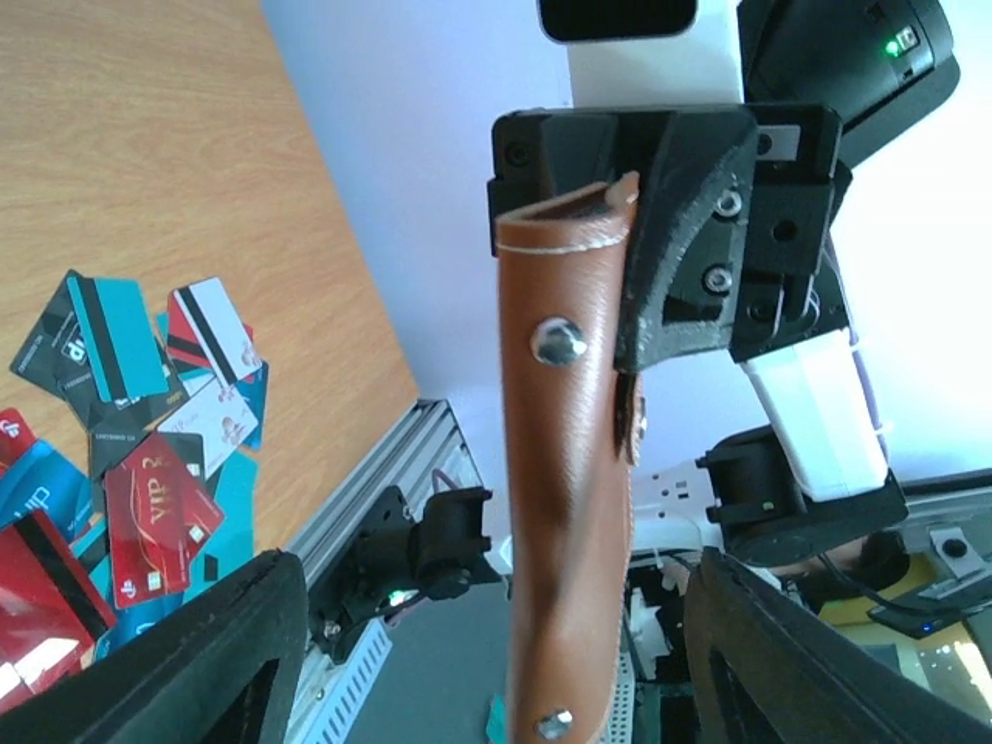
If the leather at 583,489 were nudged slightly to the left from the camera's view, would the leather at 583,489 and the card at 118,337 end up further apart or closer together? closer together
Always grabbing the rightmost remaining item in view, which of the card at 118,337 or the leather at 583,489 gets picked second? the card
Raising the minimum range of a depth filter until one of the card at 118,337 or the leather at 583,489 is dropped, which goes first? the leather
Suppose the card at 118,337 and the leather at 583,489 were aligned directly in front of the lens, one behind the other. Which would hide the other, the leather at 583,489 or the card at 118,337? the leather
